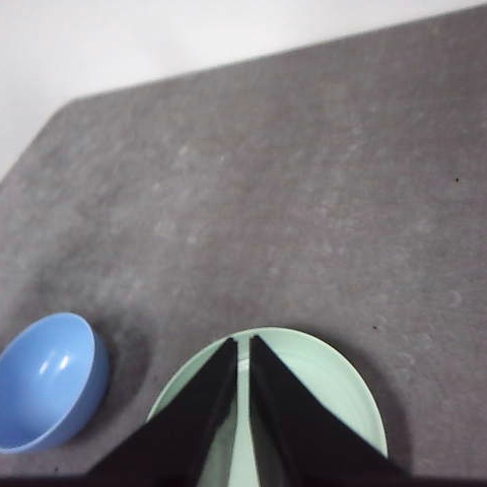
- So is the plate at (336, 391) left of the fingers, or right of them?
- Right.
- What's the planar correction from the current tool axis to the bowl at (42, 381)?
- Left: 21.1 centimetres, then down: 24.2 centimetres.
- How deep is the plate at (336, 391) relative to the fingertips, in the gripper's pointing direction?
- 18.0 centimetres.
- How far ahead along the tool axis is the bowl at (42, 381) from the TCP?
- 29.7 centimetres.
